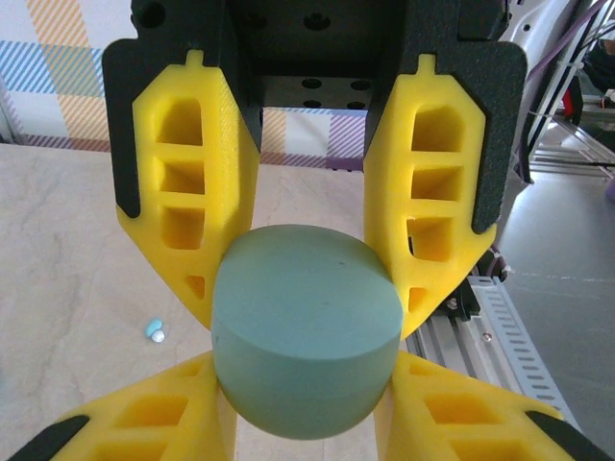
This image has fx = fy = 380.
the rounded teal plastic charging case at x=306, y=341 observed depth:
6.5 centimetres
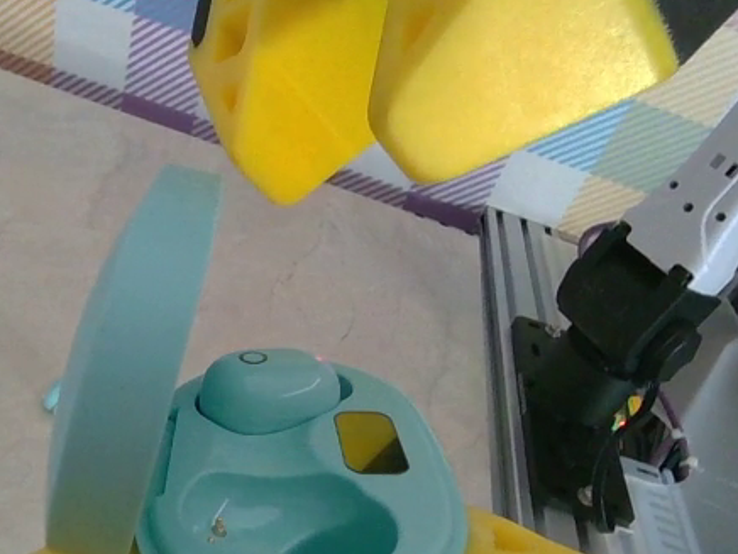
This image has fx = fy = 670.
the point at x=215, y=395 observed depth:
9.0 centimetres
